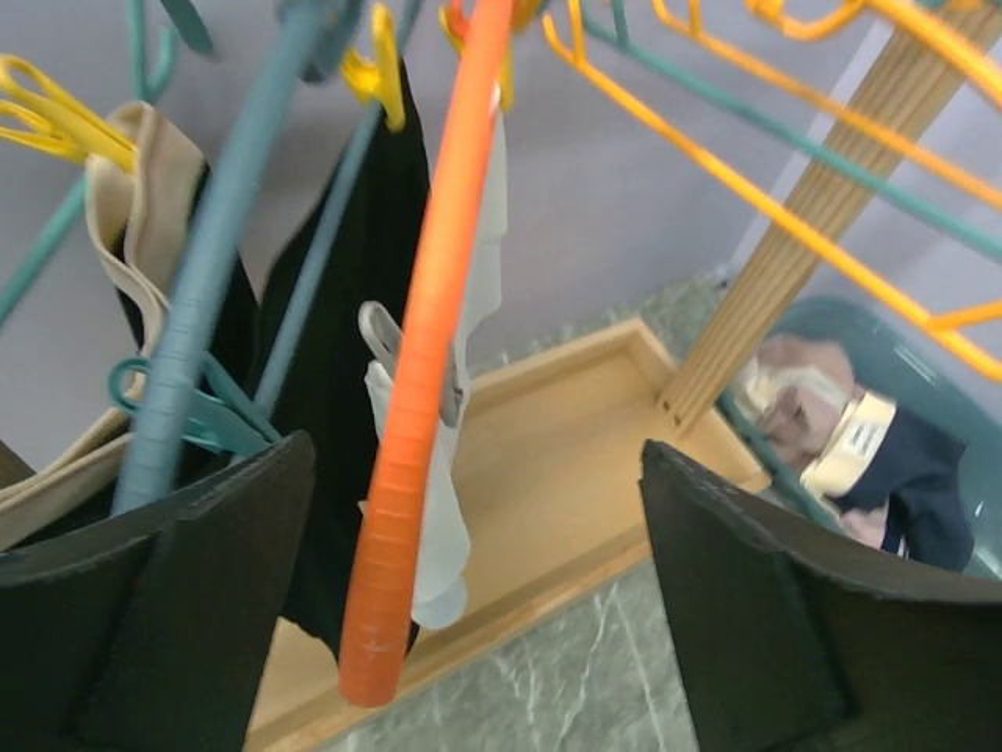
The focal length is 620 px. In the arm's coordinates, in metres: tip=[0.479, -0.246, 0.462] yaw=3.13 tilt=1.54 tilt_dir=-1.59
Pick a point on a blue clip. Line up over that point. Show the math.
Blue clip: at (227, 422)
Going straight down, the gripper lands at: (408, 729)
Error right in the picture ~ -0.070 m
Error up in the picture ~ 0.024 m
Picture right, in the arm's axes = (cos(yaw), sin(yaw)) = (cos(3.13), sin(3.13)) = (-1.000, 0.012)
Picture up, in the arm's axes = (-sin(yaw), cos(yaw)) = (-0.012, -1.000)
Move = error right * picture right + error up * picture up = -0.070 * (-1.000, 0.012) + 0.024 * (-0.012, -1.000) = (0.070, -0.025) m
Goal = tip + move = (0.479, -0.246) + (0.070, -0.025) = (0.549, -0.271) m
Distance to move = sqrt(0.070**2 + (-0.025)**2) = 0.074 m
Lined up before moving (within 0.02 m)? 0.074 >= 0.02, so no
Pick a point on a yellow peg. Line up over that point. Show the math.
Yellow peg: at (370, 79)
Going straight down, the gripper lands at: (408, 729)
Error right in the picture ~ -0.052 m
Error up in the picture ~ 0.192 m
Picture right, in the arm's axes = (cos(yaw), sin(yaw)) = (cos(3.13), sin(3.13)) = (-1.000, 0.012)
Picture up, in the arm's axes = (-sin(yaw), cos(yaw)) = (-0.012, -1.000)
Move = error right * picture right + error up * picture up = -0.052 * (-1.000, 0.012) + 0.192 * (-0.012, -1.000) = (0.050, -0.193) m
Goal = tip + move = (0.479, -0.246) + (0.050, -0.193) = (0.529, -0.439) m
Distance to move = sqrt(0.050**2 + (-0.193)**2) = 0.199 m
Lined up before moving (within 0.02 m)? 0.199 >= 0.02, so no
